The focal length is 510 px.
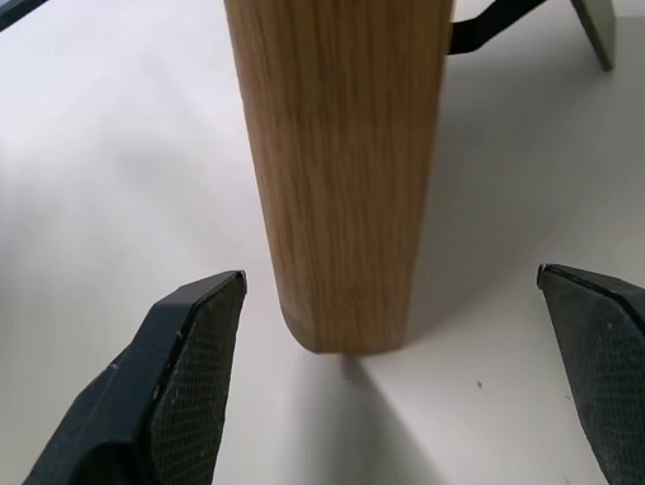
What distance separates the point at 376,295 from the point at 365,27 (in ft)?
0.177

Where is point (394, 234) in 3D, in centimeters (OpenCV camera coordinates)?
(1.4, -0.2, 9.7)

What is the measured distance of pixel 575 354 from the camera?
87mm

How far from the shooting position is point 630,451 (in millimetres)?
69

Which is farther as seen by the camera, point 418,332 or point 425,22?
point 418,332

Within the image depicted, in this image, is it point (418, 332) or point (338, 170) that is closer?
point (338, 170)

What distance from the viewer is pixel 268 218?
0.103 m

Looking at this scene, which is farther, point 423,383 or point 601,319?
point 423,383

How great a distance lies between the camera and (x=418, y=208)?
97 mm

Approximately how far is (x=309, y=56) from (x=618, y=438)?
0.073 metres

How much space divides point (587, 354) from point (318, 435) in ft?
0.203

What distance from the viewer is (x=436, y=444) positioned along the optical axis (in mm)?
104

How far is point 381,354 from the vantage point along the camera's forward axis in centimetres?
12.2

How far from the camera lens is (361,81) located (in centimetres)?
7.7

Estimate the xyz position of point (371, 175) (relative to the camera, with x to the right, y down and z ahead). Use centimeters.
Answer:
(0.9, -1.2, 8.8)

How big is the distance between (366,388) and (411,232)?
0.042 m

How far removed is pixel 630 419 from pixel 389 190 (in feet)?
0.168

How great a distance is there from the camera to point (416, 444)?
0.106 m

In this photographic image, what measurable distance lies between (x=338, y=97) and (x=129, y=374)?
5.0 cm

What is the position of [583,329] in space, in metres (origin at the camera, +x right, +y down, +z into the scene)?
(0.044, 0.015, 0.084)

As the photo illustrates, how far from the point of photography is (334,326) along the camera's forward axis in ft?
0.368
